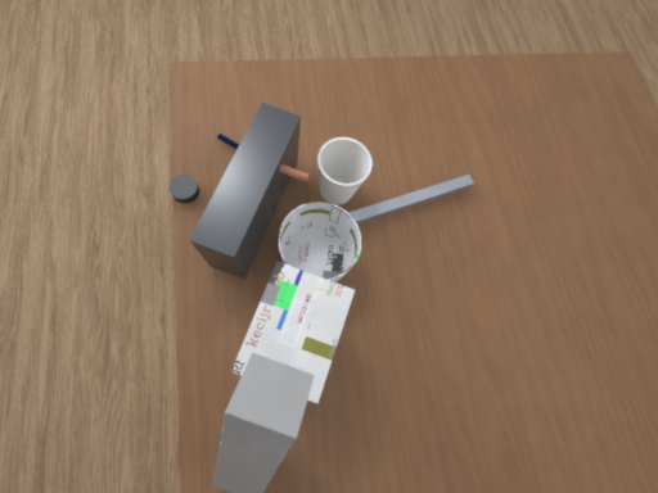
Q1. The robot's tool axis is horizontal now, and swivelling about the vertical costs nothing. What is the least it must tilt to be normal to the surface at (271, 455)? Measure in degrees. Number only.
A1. 28

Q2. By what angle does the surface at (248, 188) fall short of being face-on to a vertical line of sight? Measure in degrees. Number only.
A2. 0

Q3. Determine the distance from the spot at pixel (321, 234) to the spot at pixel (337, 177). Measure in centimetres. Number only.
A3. 9.8

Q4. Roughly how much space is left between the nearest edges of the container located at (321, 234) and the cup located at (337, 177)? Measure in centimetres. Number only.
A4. 2.7

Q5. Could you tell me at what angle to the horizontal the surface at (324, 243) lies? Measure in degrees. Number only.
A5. 0

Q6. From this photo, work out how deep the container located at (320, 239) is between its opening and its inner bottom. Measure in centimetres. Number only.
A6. 7.2

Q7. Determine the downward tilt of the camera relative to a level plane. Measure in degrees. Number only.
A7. 71

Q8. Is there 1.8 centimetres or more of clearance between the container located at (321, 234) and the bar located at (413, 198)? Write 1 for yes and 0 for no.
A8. 0

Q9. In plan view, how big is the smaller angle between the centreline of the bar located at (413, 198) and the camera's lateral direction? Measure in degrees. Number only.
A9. 21

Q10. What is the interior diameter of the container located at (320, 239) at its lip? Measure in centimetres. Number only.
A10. 10.2

